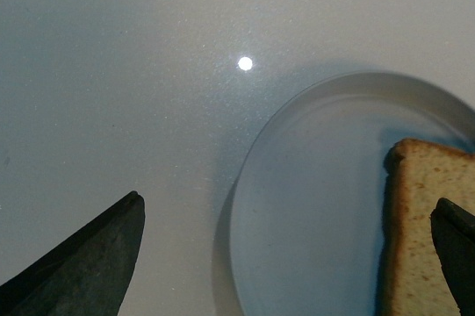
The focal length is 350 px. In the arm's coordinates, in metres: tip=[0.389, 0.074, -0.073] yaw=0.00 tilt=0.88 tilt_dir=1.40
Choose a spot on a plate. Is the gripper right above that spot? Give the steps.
Plate: pixel (316, 199)
Where the gripper would land: (228, 228)
Gap right in the picture ≈ 0.054 m
Gap up in the picture ≈ 0.019 m
Picture right, in the arm's axes = (cos(yaw), sin(yaw)) = (cos(0.00), sin(0.00)) = (1.000, 0.000)
Picture up, in the arm's axes = (-sin(yaw), cos(yaw)) = (0.000, 1.000)
Move = gap right × picture right + gap up × picture up = 0.054 × (1.000, 0.000) + 0.019 × (0.000, 1.000) = (0.054, 0.019) m
Goal = tip + move = (0.389, 0.074) + (0.054, 0.019) = (0.443, 0.093) m
Length of the move = √(0.054² + 0.019²) = 0.057 m
Lined up (within 0.02 m)? 0.057 ≥ 0.02, so no
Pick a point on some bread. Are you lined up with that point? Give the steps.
Bread: pixel (421, 242)
Where the gripper would land: (228, 228)
Gap right in the picture ≈ 0.107 m
Gap up in the picture ≈ -0.006 m
Picture right, in the arm's axes = (cos(yaw), sin(yaw)) = (cos(0.00), sin(0.00)) = (1.000, 0.000)
Picture up, in the arm's axes = (-sin(yaw), cos(yaw)) = (0.000, 1.000)
Move = gap right × picture right + gap up × picture up = 0.107 × (1.000, 0.000) + (-0.006) × (0.000, 1.000) = (0.107, -0.006) m
Goal = tip + move = (0.389, 0.074) + (0.107, -0.006) = (0.496, 0.068) m
Length of the move = √(0.107² + (-0.006)²) = 0.107 m
Lined up (within 0.02 m)? 0.107 ≥ 0.02, so no
